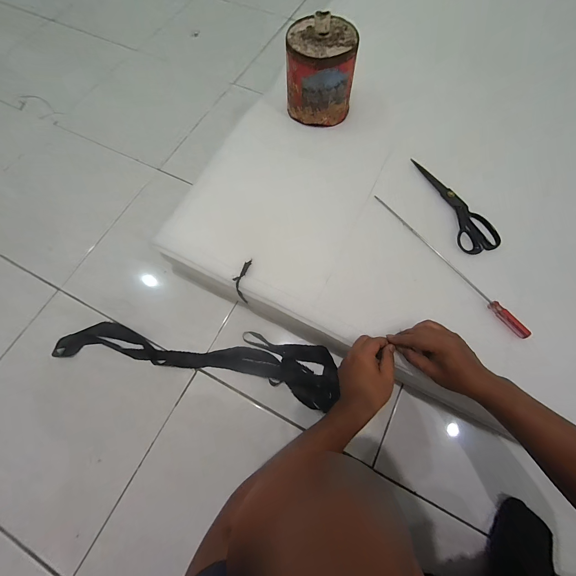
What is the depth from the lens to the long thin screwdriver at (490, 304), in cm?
48.4
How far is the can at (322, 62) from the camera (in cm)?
56.6
